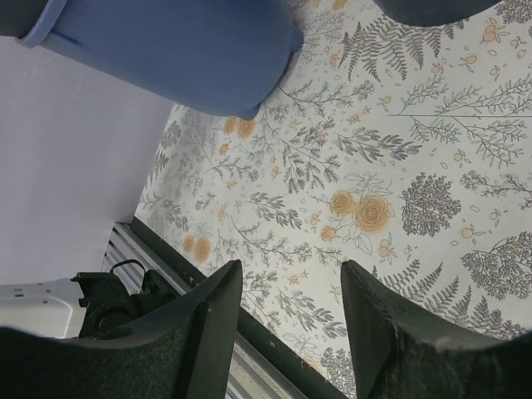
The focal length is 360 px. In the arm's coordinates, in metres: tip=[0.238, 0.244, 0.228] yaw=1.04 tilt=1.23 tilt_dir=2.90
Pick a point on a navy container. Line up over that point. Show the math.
Navy container: pixel (214, 56)
Going straight down, the gripper lands at: (453, 290)
Offset right in the picture: about -0.186 m
Offset up in the picture: about 0.260 m
Picture right, in the arm's axes = (cos(yaw), sin(yaw)) = (cos(1.04), sin(1.04)) = (0.506, 0.862)
Picture up, in the arm's axes = (-sin(yaw), cos(yaw)) = (-0.862, 0.506)
Move = offset right * picture right + offset up * picture up = -0.186 * (0.506, 0.862) + 0.260 * (-0.862, 0.506) = (-0.318, -0.029) m
New position = tip + move = (0.238, 0.244) + (-0.318, -0.029) = (-0.080, 0.215) m
Length of the move = sqrt((-0.318)^2 + (-0.029)^2) = 0.319 m
Lined up before the move (within 0.02 m)? 0.319 >= 0.02, so no
